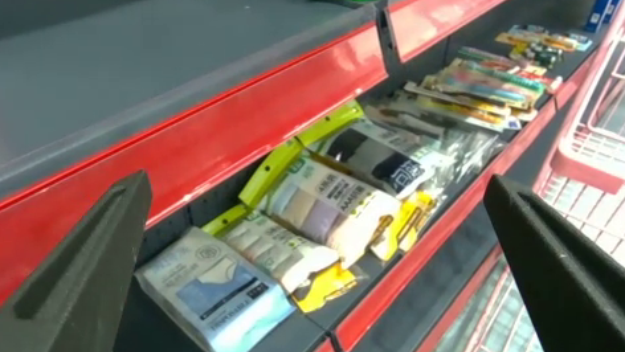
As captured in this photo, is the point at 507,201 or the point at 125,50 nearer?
the point at 507,201

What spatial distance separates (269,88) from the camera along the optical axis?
23.9 cm

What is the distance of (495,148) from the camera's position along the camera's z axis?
2.826 ft

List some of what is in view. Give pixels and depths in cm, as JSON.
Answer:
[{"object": "shelf", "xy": [130, 81], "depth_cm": 21.4}]

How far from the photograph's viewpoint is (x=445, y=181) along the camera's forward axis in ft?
2.379

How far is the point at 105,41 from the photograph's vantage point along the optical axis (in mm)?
257

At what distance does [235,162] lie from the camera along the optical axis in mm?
228

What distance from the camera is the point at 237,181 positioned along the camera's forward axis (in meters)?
0.727

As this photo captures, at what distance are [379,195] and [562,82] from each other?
2.383 feet

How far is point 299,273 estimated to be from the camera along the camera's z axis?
22.90 inches

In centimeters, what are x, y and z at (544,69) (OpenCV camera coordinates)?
(58.3, -26.6, 115.2)

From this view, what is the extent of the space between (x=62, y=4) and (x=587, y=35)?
143.7 cm

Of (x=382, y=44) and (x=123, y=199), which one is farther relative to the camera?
(x=382, y=44)

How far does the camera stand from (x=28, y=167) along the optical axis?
161 millimetres

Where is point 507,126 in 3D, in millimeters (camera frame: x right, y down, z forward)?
(407, -102, 947)

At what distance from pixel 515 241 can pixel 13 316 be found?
0.117 metres

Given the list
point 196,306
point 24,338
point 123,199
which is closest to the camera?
point 24,338

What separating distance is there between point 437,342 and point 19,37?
0.962 metres
